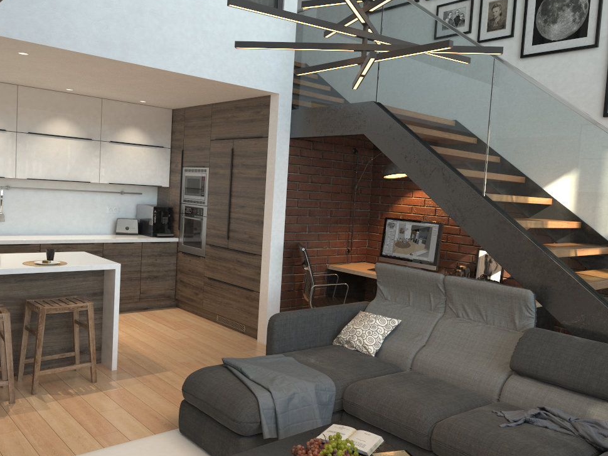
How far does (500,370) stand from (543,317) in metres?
1.33

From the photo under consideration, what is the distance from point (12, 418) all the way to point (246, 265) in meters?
2.63

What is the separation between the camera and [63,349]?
4.35 metres

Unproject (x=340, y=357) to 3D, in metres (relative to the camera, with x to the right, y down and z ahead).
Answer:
(0.24, 0.87, 3.70)

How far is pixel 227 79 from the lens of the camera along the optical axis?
4.85 meters

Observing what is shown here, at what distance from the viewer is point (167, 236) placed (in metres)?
6.67

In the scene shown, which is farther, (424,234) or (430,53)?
(424,234)

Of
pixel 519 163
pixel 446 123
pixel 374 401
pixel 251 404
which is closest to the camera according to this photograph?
pixel 251 404

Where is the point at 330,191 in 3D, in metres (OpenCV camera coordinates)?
(0.28, -0.38, 5.78)

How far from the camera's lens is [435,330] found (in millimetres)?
3814

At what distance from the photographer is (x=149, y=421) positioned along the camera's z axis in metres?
3.49

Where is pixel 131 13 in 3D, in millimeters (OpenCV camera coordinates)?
(-1310, -1629, 4243)

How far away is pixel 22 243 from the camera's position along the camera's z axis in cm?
556

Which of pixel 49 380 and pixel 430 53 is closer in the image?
pixel 430 53

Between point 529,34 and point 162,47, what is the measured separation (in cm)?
309

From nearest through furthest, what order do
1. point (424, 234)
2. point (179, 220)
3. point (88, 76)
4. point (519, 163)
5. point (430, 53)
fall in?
point (430, 53), point (519, 163), point (88, 76), point (424, 234), point (179, 220)

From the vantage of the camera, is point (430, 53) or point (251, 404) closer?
point (430, 53)

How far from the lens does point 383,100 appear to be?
14.8 ft

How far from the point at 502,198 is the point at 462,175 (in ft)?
1.17

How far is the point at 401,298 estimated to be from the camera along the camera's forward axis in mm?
4192

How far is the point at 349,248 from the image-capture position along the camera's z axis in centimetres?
604

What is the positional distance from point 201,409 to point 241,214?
283 cm

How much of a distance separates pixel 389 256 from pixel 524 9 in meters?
2.59
